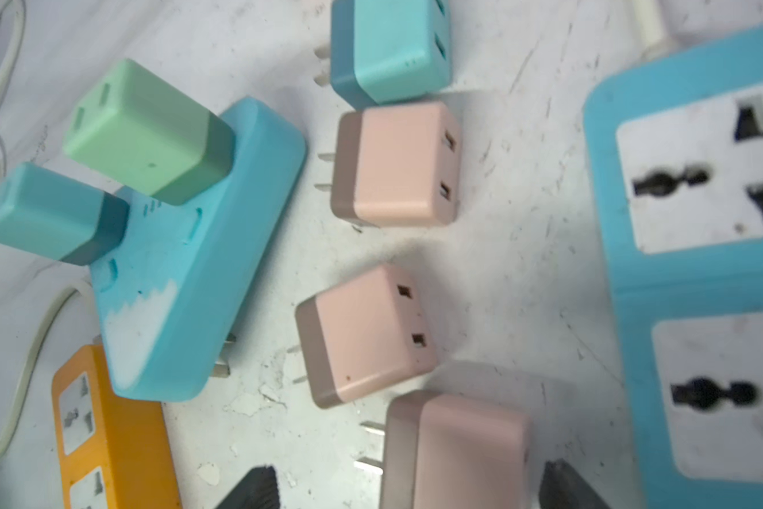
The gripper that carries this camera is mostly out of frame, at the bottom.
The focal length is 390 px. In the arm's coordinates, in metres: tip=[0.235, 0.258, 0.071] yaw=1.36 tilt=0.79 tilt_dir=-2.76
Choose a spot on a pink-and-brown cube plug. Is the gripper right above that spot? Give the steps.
Pink-and-brown cube plug: pixel (462, 479)
Where the gripper would land: (448, 451)
Gap right in the image ~ 0.004 m
Gap up in the image ~ -0.007 m
Image right, in the arm's axes = (cos(yaw), sin(yaw)) = (cos(1.36), sin(1.36)) = (0.209, 0.978)
Image up, in the arm's axes = (-sin(yaw), cos(yaw)) = (-0.978, 0.209)
Move = gap right * image right + gap up * image up = 0.004 * (0.209, 0.978) + (-0.007) * (-0.978, 0.209) = (0.008, 0.002) m
New position = tip + move = (0.235, 0.258) + (0.008, 0.002) = (0.243, 0.260) m
Distance to move = sqrt(0.008**2 + 0.002**2) = 0.008 m
Lined up (within 0.02 m)? 0.008 < 0.02, so yes
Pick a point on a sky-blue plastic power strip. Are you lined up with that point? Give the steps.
Sky-blue plastic power strip: pixel (743, 286)
Where the gripper would land: (448, 451)
Gap right in the image ~ 0.076 m
Gap up in the image ~ 0.044 m
Image right, in the arm's axes = (cos(yaw), sin(yaw)) = (cos(1.36), sin(1.36)) = (0.209, 0.978)
Image up, in the arm's axes = (-sin(yaw), cos(yaw)) = (-0.978, 0.209)
Move = gap right * image right + gap up * image up = 0.076 * (0.209, 0.978) + 0.044 * (-0.978, 0.209) = (-0.027, 0.084) m
New position = tip + move = (0.235, 0.258) + (-0.027, 0.084) = (0.208, 0.342) m
Distance to move = sqrt((-0.027)**2 + 0.084**2) = 0.088 m
Lined up (within 0.02 m)? 0.088 >= 0.02, so no
